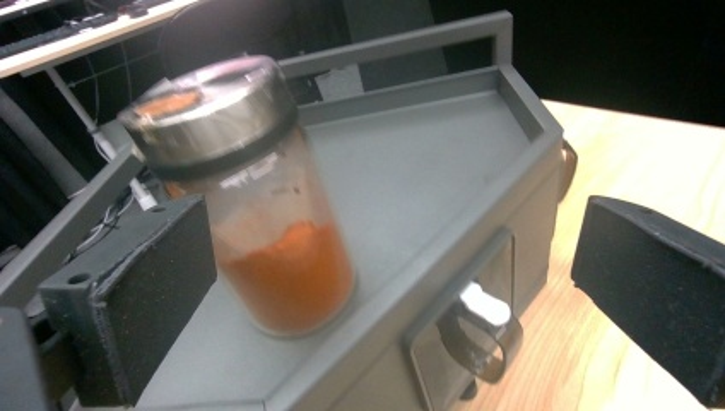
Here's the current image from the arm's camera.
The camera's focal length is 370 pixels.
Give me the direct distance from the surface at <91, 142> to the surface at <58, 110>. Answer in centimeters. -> approximately 22.3 centimeters
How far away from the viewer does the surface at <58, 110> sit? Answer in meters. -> approximately 1.959 meters
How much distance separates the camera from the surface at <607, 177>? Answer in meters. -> approximately 0.328 meters
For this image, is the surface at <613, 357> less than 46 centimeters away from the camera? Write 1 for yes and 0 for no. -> 1
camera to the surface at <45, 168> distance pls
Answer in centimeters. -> approximately 201.9 centimeters
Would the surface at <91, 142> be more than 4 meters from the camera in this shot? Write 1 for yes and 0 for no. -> 0
